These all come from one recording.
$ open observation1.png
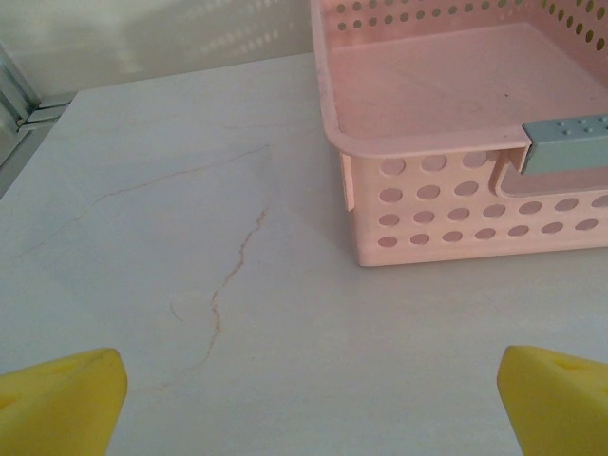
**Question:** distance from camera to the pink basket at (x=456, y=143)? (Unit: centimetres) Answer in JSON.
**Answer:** {"estimate_cm": 12.0}

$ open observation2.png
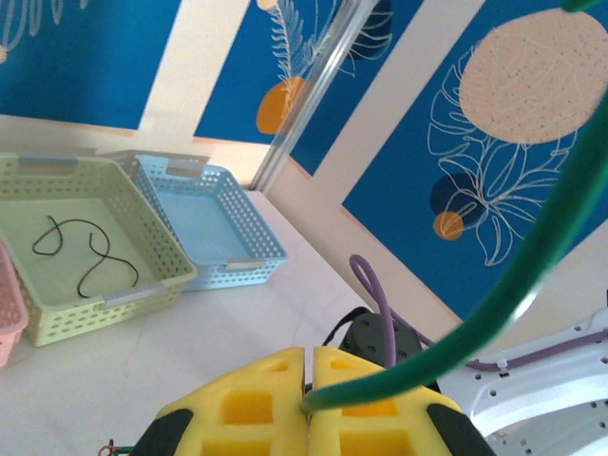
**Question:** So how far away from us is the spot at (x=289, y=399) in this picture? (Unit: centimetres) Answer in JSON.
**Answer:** {"estimate_cm": 6.7}

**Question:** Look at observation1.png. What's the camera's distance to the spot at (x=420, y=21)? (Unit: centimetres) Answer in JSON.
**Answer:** {"estimate_cm": 34.9}

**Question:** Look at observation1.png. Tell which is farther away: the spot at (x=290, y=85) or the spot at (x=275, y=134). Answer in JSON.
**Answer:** {"estimate": "spot at (x=290, y=85)"}

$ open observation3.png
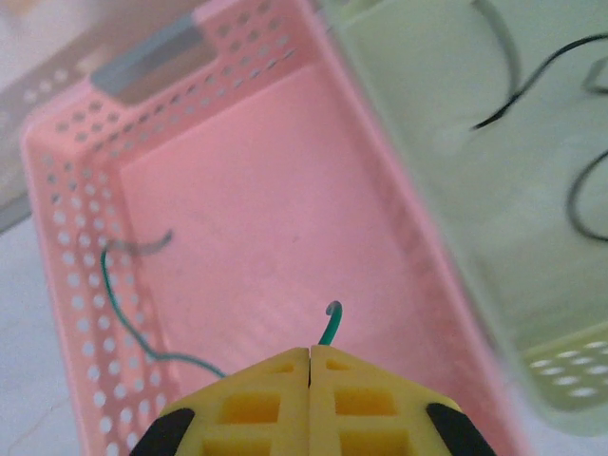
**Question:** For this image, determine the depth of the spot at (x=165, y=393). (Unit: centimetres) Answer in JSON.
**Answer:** {"estimate_cm": 26.1}

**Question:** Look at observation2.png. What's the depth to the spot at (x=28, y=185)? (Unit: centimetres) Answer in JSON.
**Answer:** {"estimate_cm": 57.8}

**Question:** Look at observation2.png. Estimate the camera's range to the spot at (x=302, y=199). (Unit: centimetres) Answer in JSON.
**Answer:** {"estimate_cm": 100.1}

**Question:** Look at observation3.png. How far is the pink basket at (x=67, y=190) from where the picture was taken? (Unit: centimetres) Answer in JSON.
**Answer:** {"estimate_cm": 25.9}

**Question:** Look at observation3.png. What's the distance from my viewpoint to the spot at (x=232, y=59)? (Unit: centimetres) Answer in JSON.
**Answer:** {"estimate_cm": 25.8}

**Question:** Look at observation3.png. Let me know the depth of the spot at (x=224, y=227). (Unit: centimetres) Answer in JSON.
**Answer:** {"estimate_cm": 28.6}

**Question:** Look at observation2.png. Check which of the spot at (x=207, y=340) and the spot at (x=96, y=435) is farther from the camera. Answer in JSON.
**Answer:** {"estimate": "spot at (x=207, y=340)"}

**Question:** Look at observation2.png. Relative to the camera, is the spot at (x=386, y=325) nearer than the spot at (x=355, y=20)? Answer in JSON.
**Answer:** {"estimate": true}

